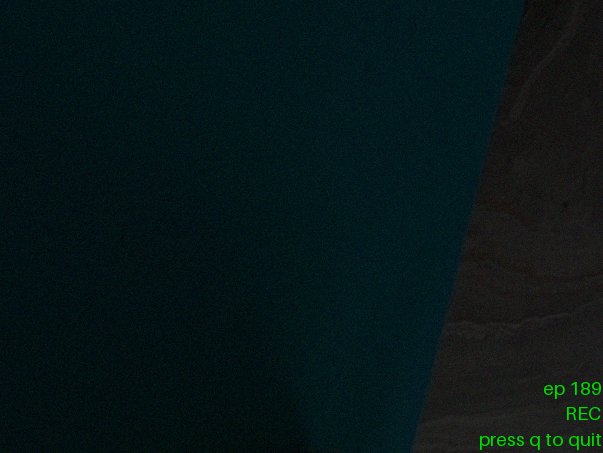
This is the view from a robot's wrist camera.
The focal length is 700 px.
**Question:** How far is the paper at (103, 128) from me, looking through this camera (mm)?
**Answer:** 65 millimeters

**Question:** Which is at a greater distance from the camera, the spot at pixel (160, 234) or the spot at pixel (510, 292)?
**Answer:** the spot at pixel (510, 292)

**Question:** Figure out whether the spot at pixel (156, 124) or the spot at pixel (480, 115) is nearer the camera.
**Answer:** the spot at pixel (156, 124)

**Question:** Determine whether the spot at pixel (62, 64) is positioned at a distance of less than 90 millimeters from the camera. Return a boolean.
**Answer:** true

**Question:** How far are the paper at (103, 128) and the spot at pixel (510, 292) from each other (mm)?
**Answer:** 70 millimeters

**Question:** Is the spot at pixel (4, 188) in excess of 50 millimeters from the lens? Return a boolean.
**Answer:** true

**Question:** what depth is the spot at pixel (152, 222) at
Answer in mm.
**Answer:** 71 millimeters

